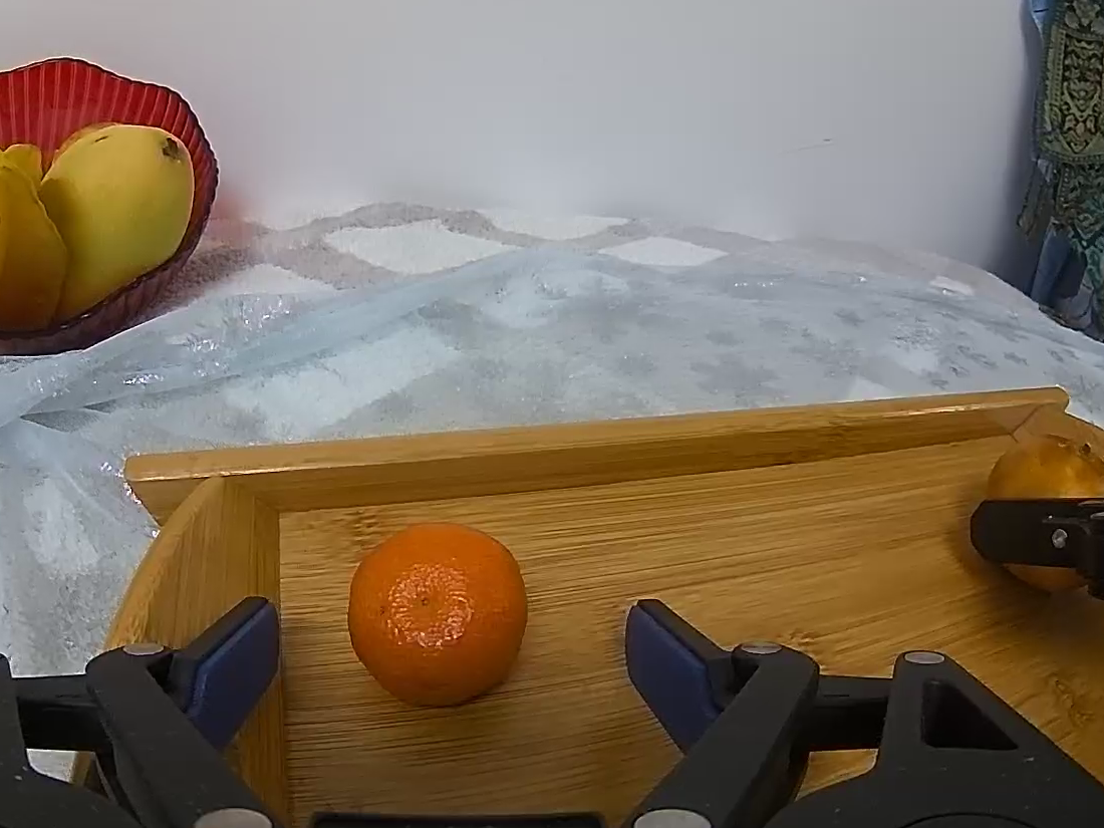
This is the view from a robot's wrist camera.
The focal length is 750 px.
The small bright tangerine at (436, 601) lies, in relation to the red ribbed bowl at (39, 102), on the right side of it in the image.
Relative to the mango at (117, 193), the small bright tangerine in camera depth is closer.
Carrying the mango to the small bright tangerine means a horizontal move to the right in the frame.
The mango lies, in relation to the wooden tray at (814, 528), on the left side of it in the image.
